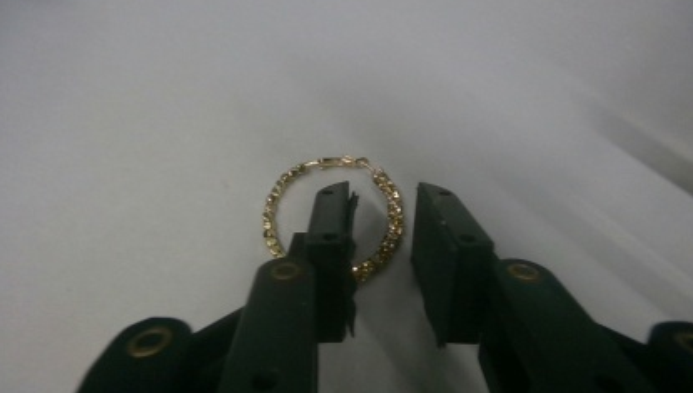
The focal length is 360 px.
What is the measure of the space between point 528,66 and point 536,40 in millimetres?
14

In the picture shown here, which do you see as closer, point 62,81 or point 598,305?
point 598,305

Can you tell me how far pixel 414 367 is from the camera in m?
0.099

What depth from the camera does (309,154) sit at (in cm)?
12.7

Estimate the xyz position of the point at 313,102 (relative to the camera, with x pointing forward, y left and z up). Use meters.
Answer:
(0.136, 0.012, 0.035)

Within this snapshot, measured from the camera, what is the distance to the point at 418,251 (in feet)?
0.332

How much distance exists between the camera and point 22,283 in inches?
4.44

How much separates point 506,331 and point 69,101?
6.62 inches

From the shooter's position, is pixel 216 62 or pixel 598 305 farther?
pixel 216 62

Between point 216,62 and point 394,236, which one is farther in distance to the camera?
point 216,62

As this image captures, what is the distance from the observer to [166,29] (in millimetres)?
155

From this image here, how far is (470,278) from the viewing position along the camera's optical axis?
7.0 centimetres

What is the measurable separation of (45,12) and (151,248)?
0.131 meters

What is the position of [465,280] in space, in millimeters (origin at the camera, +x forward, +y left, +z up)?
(70, -23, -16)

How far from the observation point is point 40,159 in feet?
0.428

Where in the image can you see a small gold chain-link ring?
(273, 201)

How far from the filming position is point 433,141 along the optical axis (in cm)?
12.7

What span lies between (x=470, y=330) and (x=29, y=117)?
0.558ft
